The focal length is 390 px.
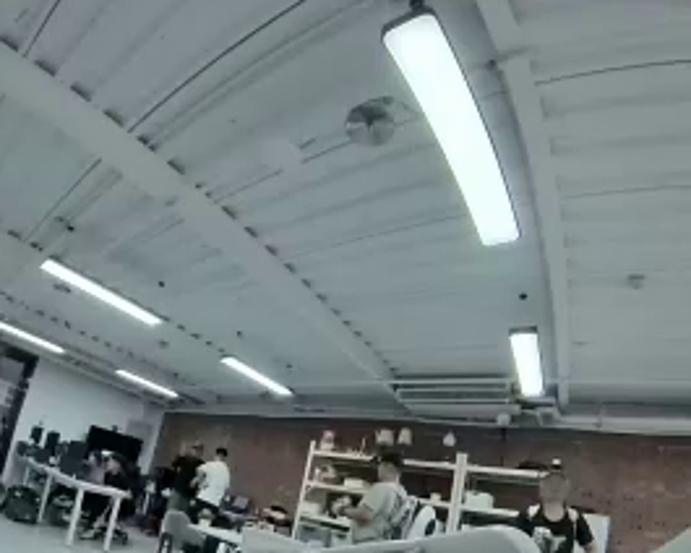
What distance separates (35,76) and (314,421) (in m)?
4.42

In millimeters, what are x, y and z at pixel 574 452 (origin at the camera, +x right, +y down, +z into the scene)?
(2536, 1684, 3800)

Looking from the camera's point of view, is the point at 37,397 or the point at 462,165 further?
the point at 37,397

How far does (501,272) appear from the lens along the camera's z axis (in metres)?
2.98

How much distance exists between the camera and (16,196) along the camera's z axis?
2.67 m

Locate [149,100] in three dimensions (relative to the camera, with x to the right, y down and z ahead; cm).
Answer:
(-101.6, -104.0, 205.9)

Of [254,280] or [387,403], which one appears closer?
[254,280]

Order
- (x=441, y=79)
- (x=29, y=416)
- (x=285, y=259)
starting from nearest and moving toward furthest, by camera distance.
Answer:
(x=441, y=79)
(x=285, y=259)
(x=29, y=416)

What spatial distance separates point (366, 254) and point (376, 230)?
0.28 metres

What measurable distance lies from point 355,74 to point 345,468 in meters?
3.96

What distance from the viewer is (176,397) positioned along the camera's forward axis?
15.784 feet

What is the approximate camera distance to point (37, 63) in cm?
176.7

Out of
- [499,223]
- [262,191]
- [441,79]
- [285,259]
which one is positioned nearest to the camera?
[441,79]

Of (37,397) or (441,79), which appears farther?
(37,397)

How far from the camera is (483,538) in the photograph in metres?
0.20

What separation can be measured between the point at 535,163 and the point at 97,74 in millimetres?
2210

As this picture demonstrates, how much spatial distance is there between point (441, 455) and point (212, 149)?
3768 mm

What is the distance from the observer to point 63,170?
2465mm

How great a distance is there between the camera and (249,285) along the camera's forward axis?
3.56 meters

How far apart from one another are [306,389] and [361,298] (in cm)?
187.6

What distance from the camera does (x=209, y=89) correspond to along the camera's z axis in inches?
79.21

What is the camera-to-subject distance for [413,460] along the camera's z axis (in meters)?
4.16

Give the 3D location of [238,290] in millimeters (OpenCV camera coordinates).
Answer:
(-986, 108, 3641)
